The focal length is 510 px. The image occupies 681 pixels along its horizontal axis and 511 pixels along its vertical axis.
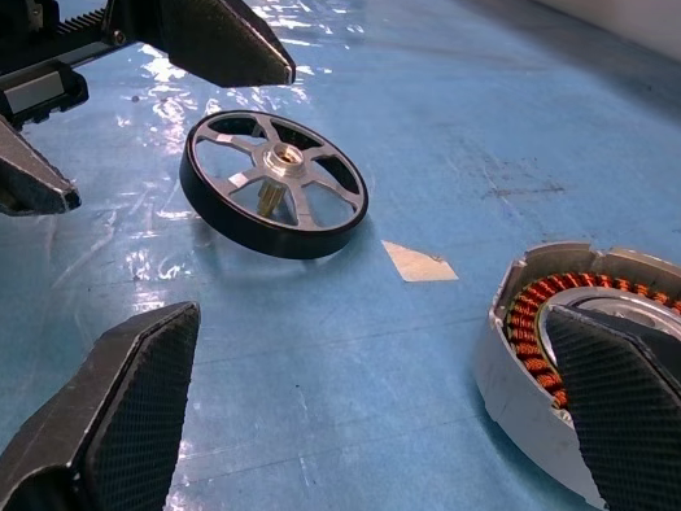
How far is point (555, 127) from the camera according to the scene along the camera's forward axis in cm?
37.6

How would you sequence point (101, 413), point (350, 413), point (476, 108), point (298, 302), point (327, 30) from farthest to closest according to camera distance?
point (327, 30), point (476, 108), point (298, 302), point (350, 413), point (101, 413)

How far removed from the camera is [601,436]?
8.4 cm

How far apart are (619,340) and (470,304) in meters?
0.134

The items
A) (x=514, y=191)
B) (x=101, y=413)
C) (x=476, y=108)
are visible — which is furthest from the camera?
(x=476, y=108)

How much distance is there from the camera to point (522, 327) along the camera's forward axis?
0.168m

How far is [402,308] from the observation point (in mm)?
208

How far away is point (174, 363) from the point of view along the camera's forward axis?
0.276ft

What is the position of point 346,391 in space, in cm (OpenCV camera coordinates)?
(0.2, 4.6, 17.2)

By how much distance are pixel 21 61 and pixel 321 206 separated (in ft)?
0.431

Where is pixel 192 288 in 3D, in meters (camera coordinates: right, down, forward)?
(-0.058, 0.013, 0.200)

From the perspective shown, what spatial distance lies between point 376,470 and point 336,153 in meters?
0.155

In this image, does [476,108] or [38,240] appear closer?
[38,240]

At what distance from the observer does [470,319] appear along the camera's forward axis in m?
0.207

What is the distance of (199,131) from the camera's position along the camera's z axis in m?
0.217

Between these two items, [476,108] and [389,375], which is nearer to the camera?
[389,375]

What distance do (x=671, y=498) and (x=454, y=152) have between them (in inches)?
10.85

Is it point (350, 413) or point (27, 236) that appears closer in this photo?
point (350, 413)

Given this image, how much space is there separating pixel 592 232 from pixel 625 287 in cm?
8.5

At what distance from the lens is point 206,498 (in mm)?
138

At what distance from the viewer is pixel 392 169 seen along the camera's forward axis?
29.9 centimetres

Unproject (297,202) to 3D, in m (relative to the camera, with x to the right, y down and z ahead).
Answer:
(-0.018, -0.021, 0.211)

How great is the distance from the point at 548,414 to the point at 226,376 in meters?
0.099
